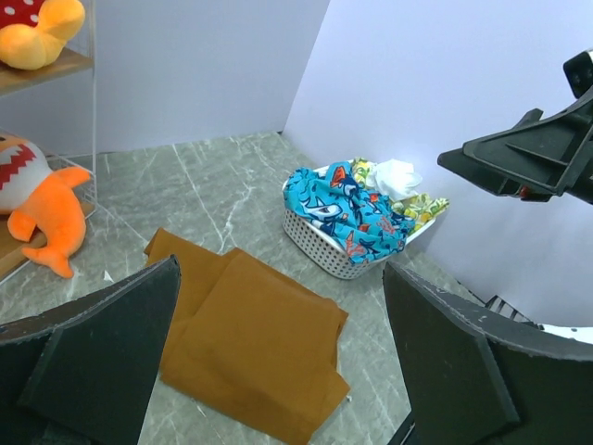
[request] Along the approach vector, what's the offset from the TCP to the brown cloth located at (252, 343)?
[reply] About 9.2 cm along the axis.
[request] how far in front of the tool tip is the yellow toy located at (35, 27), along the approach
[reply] Around 29.0 cm to go.
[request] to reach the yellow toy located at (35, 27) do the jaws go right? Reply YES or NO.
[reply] NO
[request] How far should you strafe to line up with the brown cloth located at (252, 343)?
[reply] Just about 4.9 cm left.
